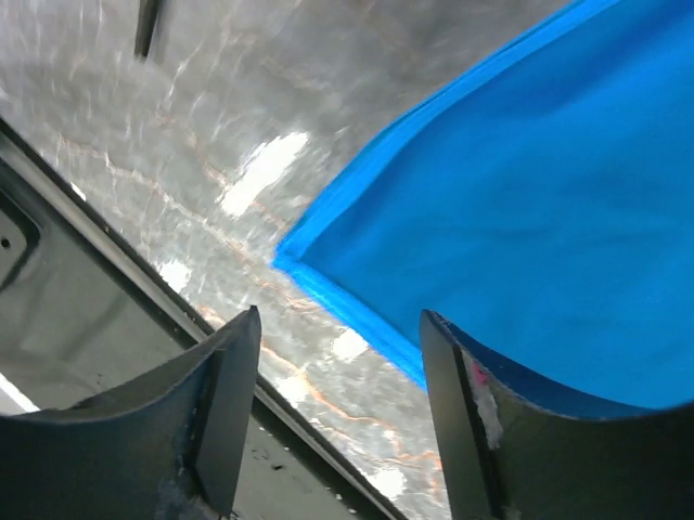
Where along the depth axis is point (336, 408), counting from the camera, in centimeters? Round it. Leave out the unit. 23
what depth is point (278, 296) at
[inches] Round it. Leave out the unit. 8
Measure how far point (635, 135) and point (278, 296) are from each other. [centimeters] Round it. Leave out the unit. 17
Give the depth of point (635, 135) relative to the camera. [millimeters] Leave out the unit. 159
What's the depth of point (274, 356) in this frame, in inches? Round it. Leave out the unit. 9
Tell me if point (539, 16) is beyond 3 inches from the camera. yep
